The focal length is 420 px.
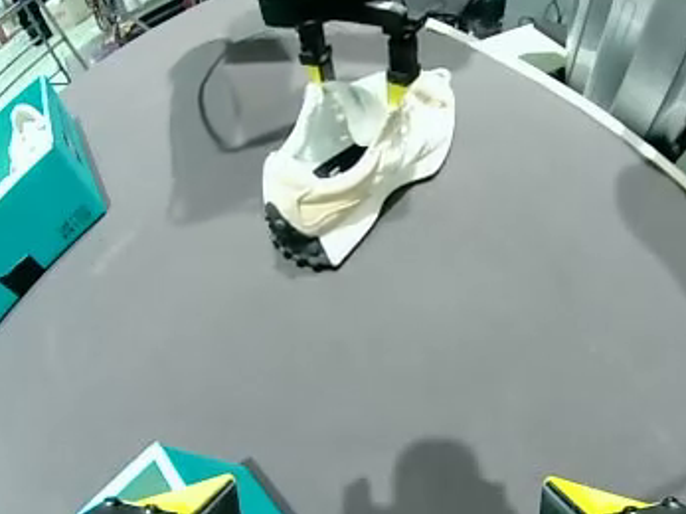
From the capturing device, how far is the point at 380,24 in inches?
11.64

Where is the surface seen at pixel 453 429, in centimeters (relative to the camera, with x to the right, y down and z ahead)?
(9.0, 14.2, 31.5)

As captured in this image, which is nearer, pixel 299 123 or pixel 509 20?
pixel 299 123

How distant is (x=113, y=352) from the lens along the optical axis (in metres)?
0.402

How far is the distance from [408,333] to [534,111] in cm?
37.6

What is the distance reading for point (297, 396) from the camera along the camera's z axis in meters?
0.350

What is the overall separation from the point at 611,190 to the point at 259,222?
416 millimetres

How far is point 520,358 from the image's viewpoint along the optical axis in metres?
0.339

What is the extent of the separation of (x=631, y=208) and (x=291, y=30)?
2.169 feet

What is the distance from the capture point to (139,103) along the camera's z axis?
2.197ft

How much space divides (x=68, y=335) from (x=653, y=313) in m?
0.661

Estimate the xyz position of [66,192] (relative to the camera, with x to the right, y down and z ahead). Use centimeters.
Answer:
(-36.0, -10.0, 45.4)

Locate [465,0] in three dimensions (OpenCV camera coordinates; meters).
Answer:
(0.705, -1.735, 2.312)

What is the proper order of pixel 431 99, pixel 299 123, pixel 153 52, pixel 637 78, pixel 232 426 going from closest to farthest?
pixel 232 426 < pixel 299 123 < pixel 431 99 < pixel 637 78 < pixel 153 52

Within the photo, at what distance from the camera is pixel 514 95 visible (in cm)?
54.1

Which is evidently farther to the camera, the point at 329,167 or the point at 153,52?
the point at 153,52

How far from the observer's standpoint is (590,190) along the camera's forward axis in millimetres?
433

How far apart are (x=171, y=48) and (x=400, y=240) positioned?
0.731 meters

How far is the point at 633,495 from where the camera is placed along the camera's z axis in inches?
9.93

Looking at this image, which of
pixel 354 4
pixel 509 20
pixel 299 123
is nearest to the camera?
pixel 354 4

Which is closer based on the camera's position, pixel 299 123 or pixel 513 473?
pixel 513 473

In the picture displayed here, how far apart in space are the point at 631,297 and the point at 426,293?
0.713ft

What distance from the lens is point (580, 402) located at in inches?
12.12
